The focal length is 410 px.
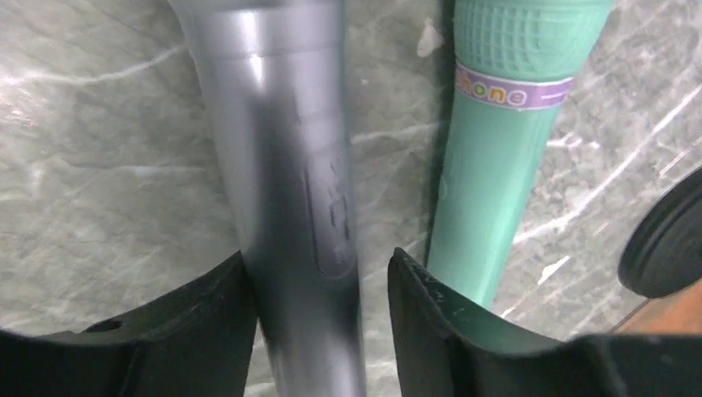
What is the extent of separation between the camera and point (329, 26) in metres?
0.095

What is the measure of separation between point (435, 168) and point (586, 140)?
8.7cm

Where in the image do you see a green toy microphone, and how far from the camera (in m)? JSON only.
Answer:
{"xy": [500, 165], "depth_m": 0.141}

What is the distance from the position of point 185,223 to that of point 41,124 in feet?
0.170

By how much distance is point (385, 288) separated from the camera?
0.661 ft

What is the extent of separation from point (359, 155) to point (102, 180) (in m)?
0.088

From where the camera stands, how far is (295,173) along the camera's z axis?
101mm

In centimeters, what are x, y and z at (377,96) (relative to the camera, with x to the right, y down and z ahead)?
(1.0, -3.6, 14.7)

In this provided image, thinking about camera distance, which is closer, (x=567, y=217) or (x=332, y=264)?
(x=332, y=264)

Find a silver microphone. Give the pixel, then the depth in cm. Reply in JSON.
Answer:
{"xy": [274, 117], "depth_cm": 9.4}

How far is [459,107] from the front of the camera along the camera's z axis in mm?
140

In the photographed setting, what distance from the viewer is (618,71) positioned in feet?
0.613

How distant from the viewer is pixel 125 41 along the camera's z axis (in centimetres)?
10.9

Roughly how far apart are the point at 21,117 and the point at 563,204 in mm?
237

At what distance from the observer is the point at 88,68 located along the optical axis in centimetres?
10.9

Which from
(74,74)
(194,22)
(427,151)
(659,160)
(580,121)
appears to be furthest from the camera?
(659,160)

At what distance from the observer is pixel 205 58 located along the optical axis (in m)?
0.091

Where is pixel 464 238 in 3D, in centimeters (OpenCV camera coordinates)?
(4.5, 1.6, 16.3)

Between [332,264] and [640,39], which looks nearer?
[332,264]
